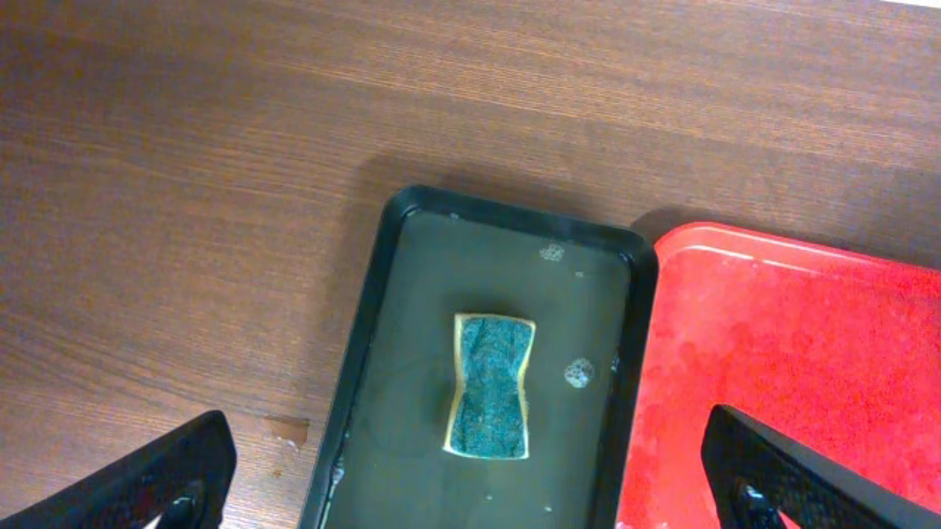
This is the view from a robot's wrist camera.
Does the gripper have to shift right to be in line with the sponge, which stays put?
Options: No | Yes
Answer:
Yes
Relative to the sponge, is the red tray at <796, 325> on the left or the right in the image?
Options: left | right
Answer:
right
Down or up in the picture: which way must the red tray at <796, 325> go to end up at the sponge?
Options: up | down
Answer:
down
Would a 6 inches advance of the gripper push its fingertips past the spot where they're even with the red tray at <796, 325>?
Options: No | Yes
Answer:
No
